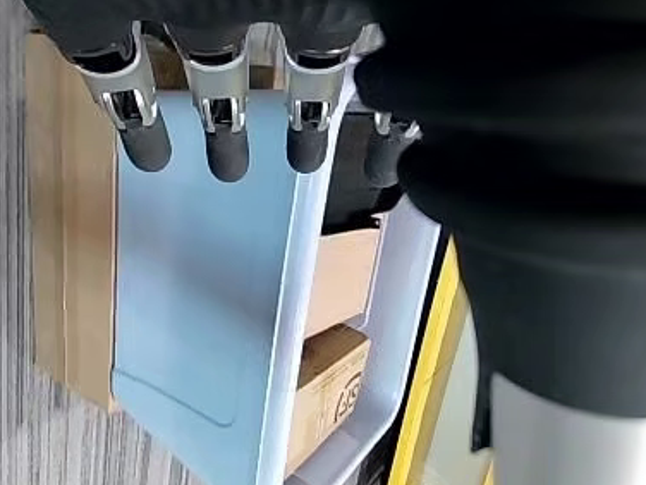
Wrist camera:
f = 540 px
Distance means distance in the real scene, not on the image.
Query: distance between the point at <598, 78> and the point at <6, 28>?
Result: 63.7 centimeters
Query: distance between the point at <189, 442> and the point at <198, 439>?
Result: 1.8 centimeters
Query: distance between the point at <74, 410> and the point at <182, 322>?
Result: 35.5 centimeters
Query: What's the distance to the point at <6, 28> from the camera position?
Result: 54.1 centimeters
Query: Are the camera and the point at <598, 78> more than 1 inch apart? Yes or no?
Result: yes
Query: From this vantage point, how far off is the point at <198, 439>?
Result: 53.2 centimeters
